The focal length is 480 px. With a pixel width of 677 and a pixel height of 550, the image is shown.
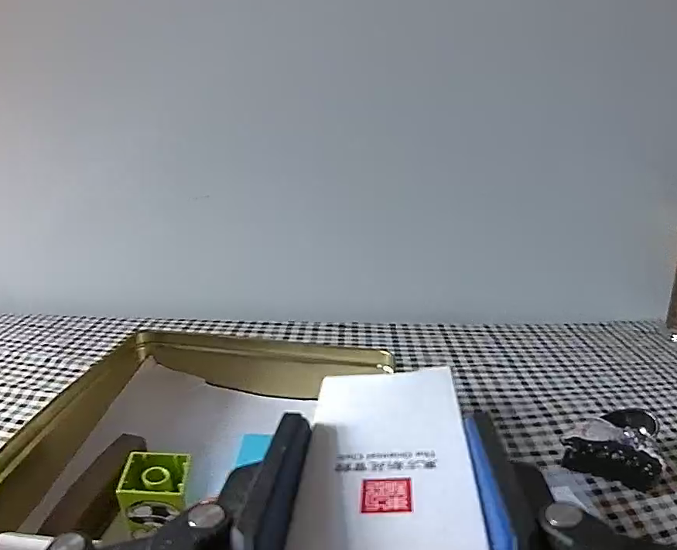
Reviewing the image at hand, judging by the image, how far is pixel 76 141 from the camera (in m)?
0.481

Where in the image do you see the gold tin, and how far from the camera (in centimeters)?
[12,474], 18.3 centimeters

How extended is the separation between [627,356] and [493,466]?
1.493 ft

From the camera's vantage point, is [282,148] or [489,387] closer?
[489,387]

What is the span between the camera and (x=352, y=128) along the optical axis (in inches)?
19.21

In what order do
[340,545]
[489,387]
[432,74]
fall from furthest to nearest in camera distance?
[432,74], [489,387], [340,545]

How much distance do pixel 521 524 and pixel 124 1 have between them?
1.943 feet

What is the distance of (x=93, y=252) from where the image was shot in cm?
51.0

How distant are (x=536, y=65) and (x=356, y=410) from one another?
1.624 feet

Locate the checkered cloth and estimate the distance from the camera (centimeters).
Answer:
(554, 366), 42.0 centimeters

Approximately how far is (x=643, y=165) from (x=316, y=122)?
1.337 ft

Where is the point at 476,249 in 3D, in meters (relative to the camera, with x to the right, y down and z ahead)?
(0.156, -0.030, 0.522)

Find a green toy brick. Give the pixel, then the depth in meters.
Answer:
(153, 478), 0.193 meters

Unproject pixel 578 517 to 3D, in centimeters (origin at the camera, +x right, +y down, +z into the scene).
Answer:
(4.2, 4.3, 6.9)

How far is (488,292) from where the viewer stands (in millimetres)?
534

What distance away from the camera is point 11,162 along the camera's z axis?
0.481 meters

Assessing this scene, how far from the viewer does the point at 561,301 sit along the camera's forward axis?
0.540 m

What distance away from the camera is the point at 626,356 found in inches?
17.44

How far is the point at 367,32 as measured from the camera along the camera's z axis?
1.514ft

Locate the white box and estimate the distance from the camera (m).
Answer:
[391,474], 0.098 m

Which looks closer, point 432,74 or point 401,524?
point 401,524
